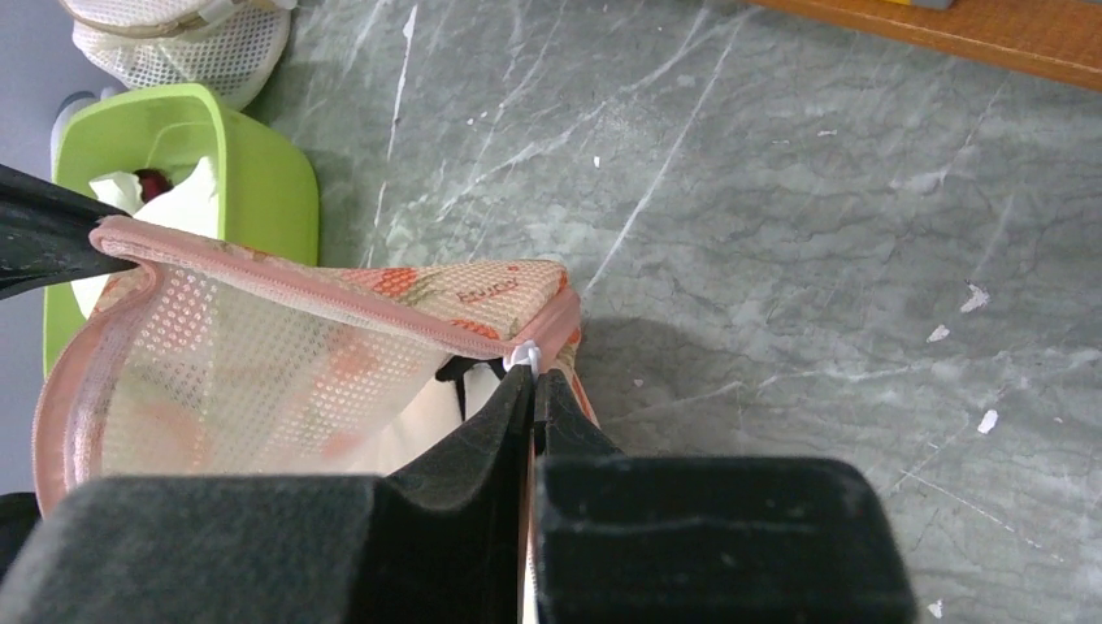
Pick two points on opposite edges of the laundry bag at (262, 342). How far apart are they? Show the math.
Physical span ≈ 15.0 cm
Endpoints: (56, 366), (579, 306)
Apparent span = √((579 - 56)² + (366 - 306)²) = 526 px
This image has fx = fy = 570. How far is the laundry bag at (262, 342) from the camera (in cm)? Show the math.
Depth = focal length × physical span / apparent span = 570 × 15.0 / 526 = 16.3 cm
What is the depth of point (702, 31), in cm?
24.6
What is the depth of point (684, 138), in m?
0.251
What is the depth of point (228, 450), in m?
0.180
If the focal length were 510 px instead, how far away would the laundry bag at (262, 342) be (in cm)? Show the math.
Depth = focal length × physical span / apparent span = 510 × 15.0 / 526 = 14.5 cm
